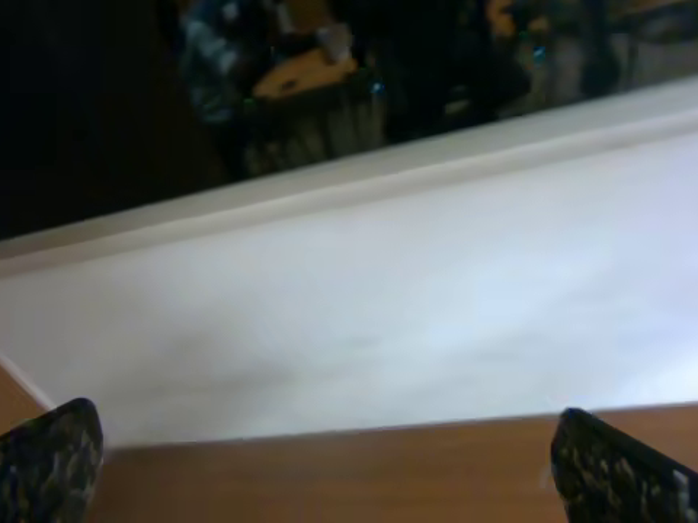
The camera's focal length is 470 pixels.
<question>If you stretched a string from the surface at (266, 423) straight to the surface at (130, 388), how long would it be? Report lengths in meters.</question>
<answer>~0.208 meters</answer>
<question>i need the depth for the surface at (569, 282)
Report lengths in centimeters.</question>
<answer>51.0 centimeters from the camera.</answer>
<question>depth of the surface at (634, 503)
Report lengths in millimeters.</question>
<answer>75 millimeters, roughly.</answer>
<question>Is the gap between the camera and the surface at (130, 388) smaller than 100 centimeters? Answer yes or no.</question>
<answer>Yes.</answer>
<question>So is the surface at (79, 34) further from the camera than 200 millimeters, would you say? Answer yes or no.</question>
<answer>Yes.</answer>
